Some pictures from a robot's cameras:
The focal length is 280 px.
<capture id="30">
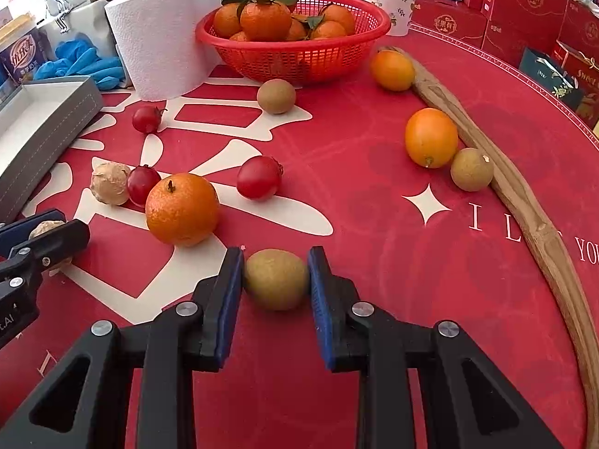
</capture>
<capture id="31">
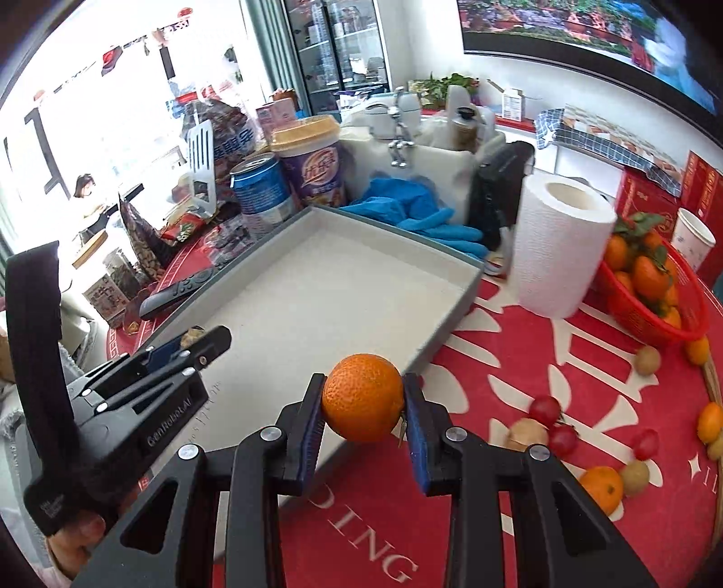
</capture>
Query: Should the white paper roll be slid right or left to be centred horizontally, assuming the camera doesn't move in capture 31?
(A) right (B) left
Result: B
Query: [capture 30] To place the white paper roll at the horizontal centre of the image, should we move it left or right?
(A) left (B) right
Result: B
